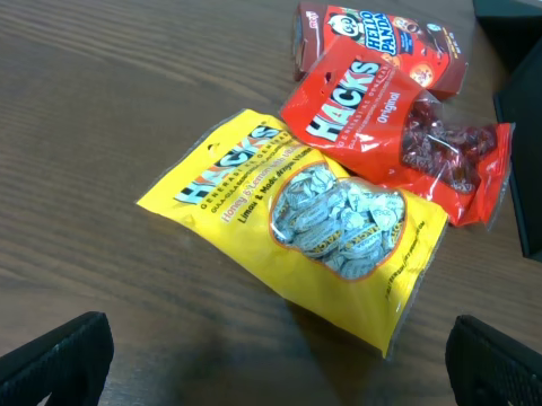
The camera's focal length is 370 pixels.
Question: Judge whether pixel x=311, y=26 lies more than 600 millimetres away from the camera. (Y/N)
Answer: N

Question: Pixel x=430, y=354 vs pixel x=38, y=345: is the first one nearer the camera? (Y/N)
Answer: N

Question: What's the length of the vector from pixel x=421, y=194 to pixel x=430, y=354 (millimetres)?
Answer: About 98 millimetres apart.

Question: Is pixel x=534, y=125 or pixel x=421, y=194 the nearer one?
Answer: Pixel x=421, y=194, I think.

Question: Is pixel x=491, y=244 more distant from the camera than 590 millimetres? (Y/N)
Answer: N

Question: From where this photo was taken, how far away is pixel x=117, y=62 (millimetres)?
Answer: 297 millimetres, roughly.

Question: How far from pixel x=534, y=125 is pixel x=117, y=62 (millimetres)?
Answer: About 332 millimetres, straight-line.

